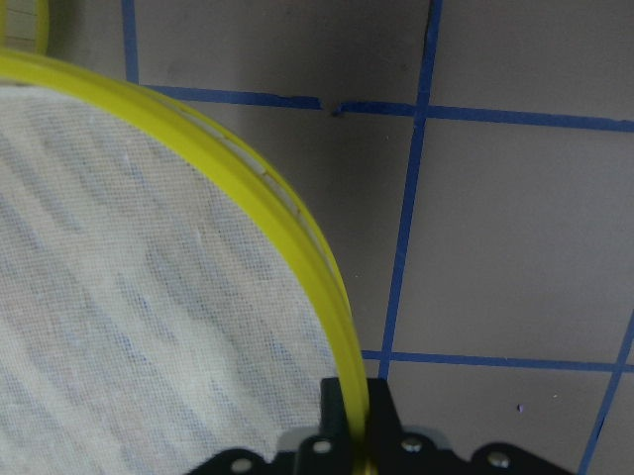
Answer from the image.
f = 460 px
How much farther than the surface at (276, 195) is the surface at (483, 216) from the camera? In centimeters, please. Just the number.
29

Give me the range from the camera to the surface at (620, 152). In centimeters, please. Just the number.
39

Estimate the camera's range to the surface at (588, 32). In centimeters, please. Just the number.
36

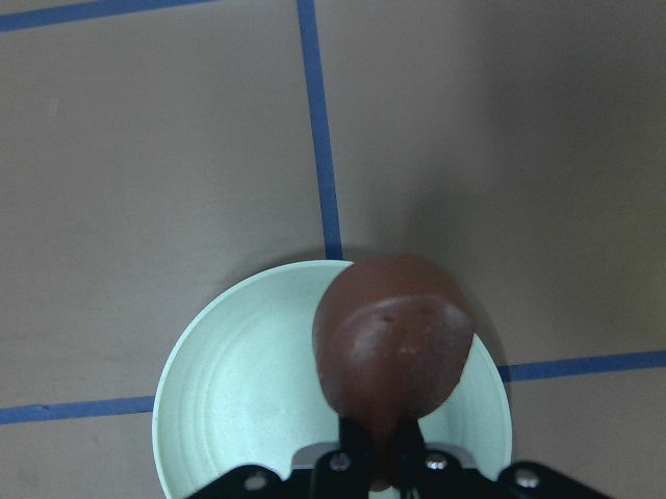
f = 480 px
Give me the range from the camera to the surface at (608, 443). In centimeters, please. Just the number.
29

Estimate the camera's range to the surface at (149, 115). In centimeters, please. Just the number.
29

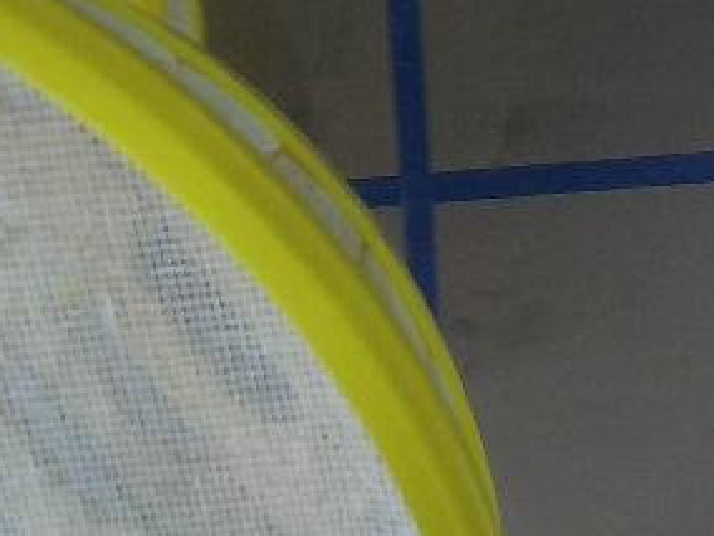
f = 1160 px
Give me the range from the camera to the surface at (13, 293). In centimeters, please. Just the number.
15

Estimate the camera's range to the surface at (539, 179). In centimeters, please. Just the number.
37

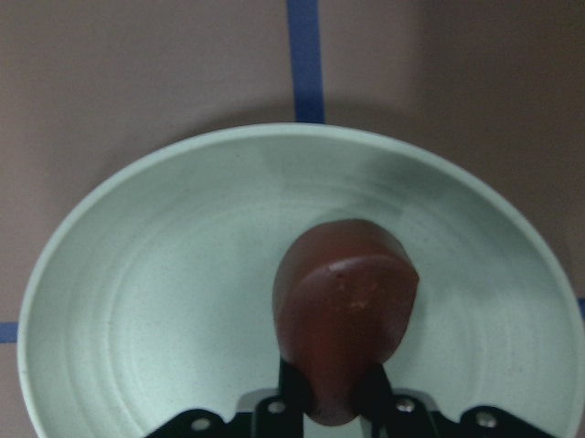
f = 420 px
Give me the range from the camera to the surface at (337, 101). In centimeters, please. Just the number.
14

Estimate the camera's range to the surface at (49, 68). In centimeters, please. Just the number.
14

